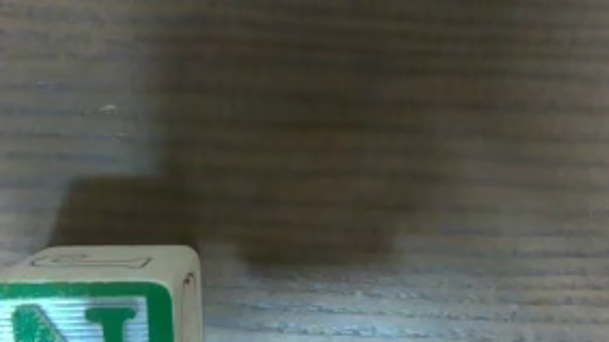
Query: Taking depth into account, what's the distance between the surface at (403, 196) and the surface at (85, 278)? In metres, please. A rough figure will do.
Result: 0.06
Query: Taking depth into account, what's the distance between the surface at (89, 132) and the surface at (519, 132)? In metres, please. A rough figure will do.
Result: 0.08
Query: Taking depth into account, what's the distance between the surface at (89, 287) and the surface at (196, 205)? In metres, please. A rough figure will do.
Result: 0.03
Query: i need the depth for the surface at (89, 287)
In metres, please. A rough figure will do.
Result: 0.10
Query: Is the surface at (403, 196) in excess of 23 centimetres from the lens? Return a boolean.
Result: False
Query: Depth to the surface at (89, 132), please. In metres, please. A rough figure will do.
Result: 0.13
